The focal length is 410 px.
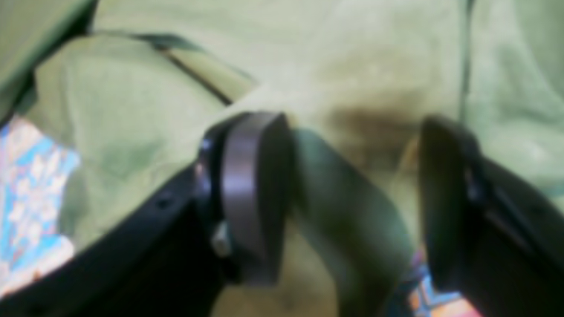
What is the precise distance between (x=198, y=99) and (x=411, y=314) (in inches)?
4.58

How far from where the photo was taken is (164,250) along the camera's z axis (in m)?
0.076

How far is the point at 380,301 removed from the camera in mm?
120

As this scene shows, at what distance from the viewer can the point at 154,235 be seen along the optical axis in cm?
7.6

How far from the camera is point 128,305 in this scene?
0.067m

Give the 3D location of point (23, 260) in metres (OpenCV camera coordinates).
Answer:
(-0.153, 0.062, 0.271)

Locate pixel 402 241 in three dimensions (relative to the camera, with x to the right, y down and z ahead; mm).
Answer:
(37, 26, 121)

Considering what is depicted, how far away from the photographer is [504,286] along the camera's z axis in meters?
0.073

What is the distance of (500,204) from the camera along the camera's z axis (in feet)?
0.240

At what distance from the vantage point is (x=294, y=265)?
13.0cm

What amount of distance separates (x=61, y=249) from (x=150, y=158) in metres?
0.107

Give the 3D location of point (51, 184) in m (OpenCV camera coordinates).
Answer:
(-0.136, 0.016, 0.269)

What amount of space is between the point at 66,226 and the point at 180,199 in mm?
191

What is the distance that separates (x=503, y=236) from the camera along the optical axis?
0.070 meters

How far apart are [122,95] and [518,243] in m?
0.171

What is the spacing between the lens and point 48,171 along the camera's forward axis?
27.4cm
